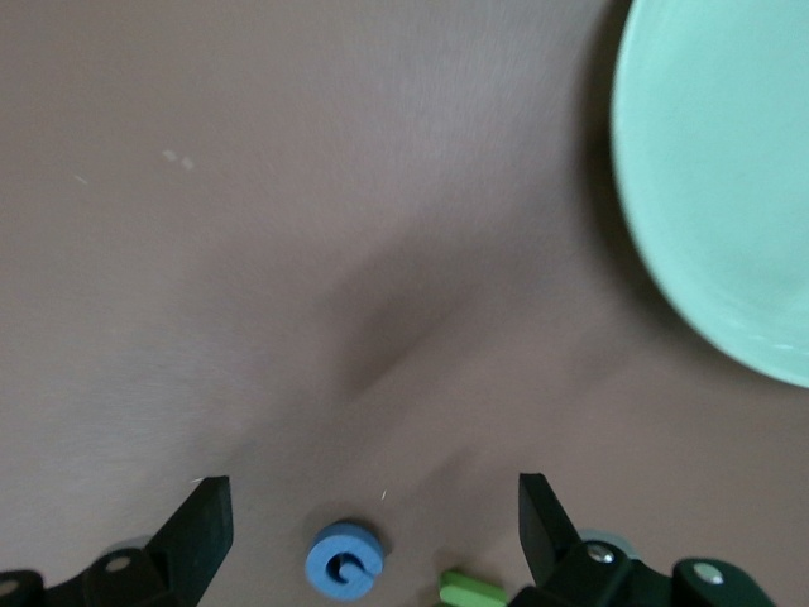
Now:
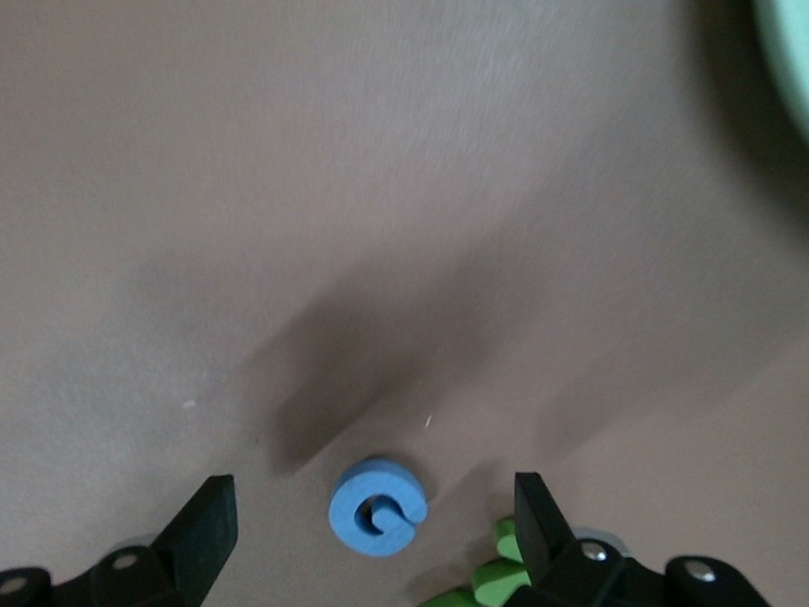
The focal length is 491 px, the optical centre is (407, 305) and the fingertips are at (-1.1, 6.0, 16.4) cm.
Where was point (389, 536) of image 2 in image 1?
[353, 585]
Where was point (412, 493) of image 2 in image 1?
[371, 552]
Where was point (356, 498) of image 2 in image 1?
[327, 554]
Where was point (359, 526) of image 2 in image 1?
[329, 576]
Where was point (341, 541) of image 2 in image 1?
[314, 587]
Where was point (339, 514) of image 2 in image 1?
[313, 566]
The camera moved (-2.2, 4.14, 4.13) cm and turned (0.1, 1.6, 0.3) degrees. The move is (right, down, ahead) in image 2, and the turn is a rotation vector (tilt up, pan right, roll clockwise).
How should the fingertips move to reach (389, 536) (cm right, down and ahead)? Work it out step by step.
In image 1: (353, 585)
Lens distortion: small
Corrected for the turn = (353, 585) rotated by (-0.1, -1.6, -0.3) degrees = (340, 587)
Shift in y = 587 - 536 = 51 px
Pixels from centre = 587 - 305 = 282 px
Depth = (focal length * move down - pixels from centre * move ahead) / shift = (491 * 4.14 - 282 * 4.13) / 51 = (2032.74 - 1164.66) / 51 = 868.08 / 51 = 17.0 cm
Right of the camera = (x - centre x) * depth / focal length = (389 - 407) * 17.0 / 491 = -0.6 cm
Down from the camera = (y - centre y) * depth / focal length = (536 - 305) * 17.0 / 491 = 8.0 cm
Offset = (right, down, depth) - fingertips = (-0.6, 8.0, 17.0) - (-1.1, 6.0, 16.4) = (0.5, 2.0, 0.6) cm
Between the fingers? no
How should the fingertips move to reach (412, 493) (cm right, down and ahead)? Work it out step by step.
In image 1: (371, 552)
Lens distortion: small
Corrected for the turn = (371, 552) rotated by (-0.1, -1.6, -0.3) degrees = (358, 554)
Shift in y = 554 - 493 = 61 px
Pixels from centre = 554 - 305 = 249 px
Depth = (focal length * move down - pixels from centre * move ahead) / shift = (491 * 4.14 - 249 * 4.13) / 61 = (2032.74 - 1028.37) / 61 = 1004.37 / 61 = 16.5 cm
Right of the camera = (x - centre x) * depth / focal length = (412 - 407) * 16.5 / 491 = 0.2 cm
Down from the camera = (y - centre y) * depth / focal length = (493 - 305) * 16.5 / 491 = 6.3 cm
Offset = (right, down, depth) - fingertips = (0.2, 6.3, 16.5) - (-1.1, 6.0, 16.4) = (1.3, 0.3, 0.1) cm
Between the fingers? yes
